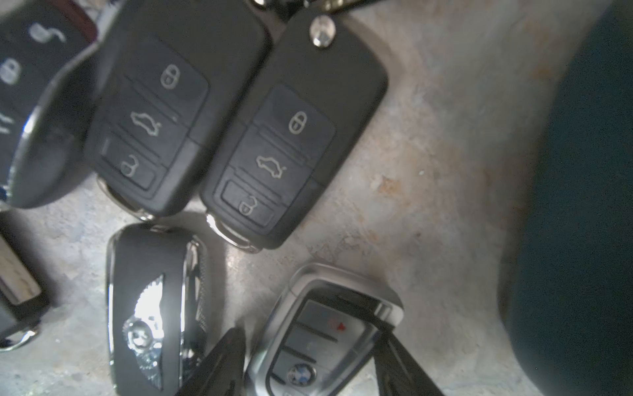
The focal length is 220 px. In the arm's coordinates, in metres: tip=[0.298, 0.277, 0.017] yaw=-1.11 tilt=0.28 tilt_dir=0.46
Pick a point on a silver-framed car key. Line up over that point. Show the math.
Silver-framed car key: at (318, 322)
Spot straight below the gripper: (309, 333)
Error right in the image ≈ 0.003 m
Error up in the image ≈ 0.012 m
Image right, in the arm's axes = (cos(yaw), sin(yaw)) = (cos(-1.11), sin(-1.11)) = (0.445, -0.896)
Image up, in the arm's axes = (-sin(yaw), cos(yaw)) = (0.896, 0.445)
Move = error right × image right + error up × image up = 0.003 × (0.445, -0.896) + 0.012 × (0.896, 0.445) = (0.012, 0.003) m
New position = tip + move = (0.298, 0.277) + (0.012, 0.003) = (0.310, 0.280) m
Distance to move = √(0.012² + 0.003²) = 0.012 m
Lined up before the move (within 0.02 m)? 0.012 < 0.02, so yes
